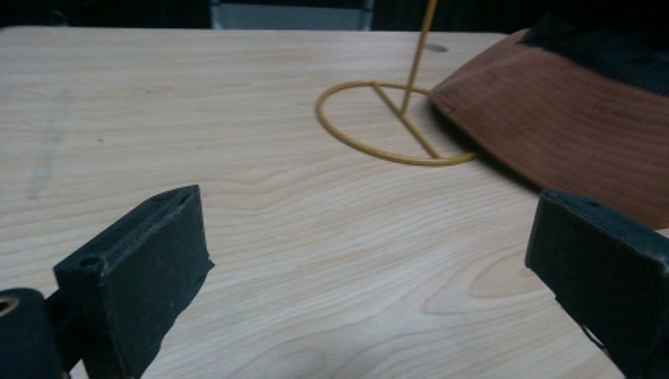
Range to the spot at pixel (125, 56)? Round it. About 38 centimetres.
Which of the two, the spot at pixel (270, 202) or the spot at pixel (399, 291), is further from the camera? The spot at pixel (270, 202).
Which one's further back, the spot at pixel (431, 120) or the spot at pixel (22, 196)? The spot at pixel (431, 120).
Depth reading at the spot at pixel (131, 225)? Round it. About 7 centimetres.
What is the depth value of the spot at pixel (298, 236)? Round it. About 20 centimetres.
Compute the norm of the vector from the spot at pixel (131, 225) to the spot at pixel (298, 236). Round it. About 13 centimetres.
Not the pixel distance, the real one: how far is the spot at pixel (270, 202) from the spot at pixel (22, 196)? Round it. About 14 centimetres.
